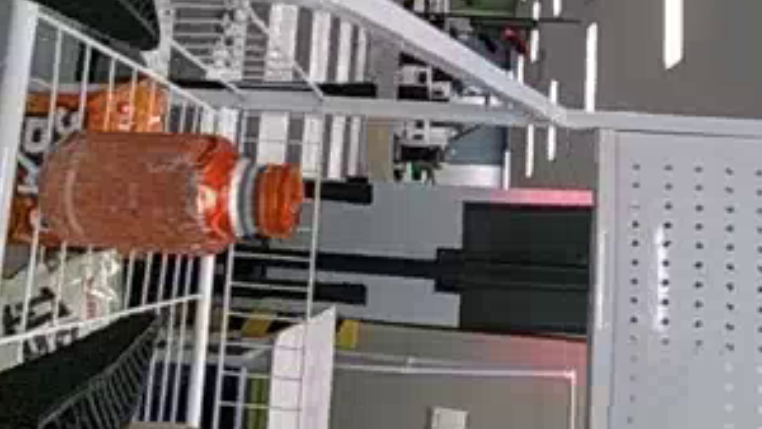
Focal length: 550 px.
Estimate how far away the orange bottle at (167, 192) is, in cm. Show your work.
Real size ≈ 13.4 cm
Endpoints: (41, 188), (300, 198)
Apparent size = √((300 − 41)² + (198 − 188)²) = 259 px
Depth = focal length × real size ÷ apparent size = 550 × 13.4 ÷ 259 = 28.5 cm
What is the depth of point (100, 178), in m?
0.28
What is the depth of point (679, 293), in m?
0.45
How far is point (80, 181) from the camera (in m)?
0.28
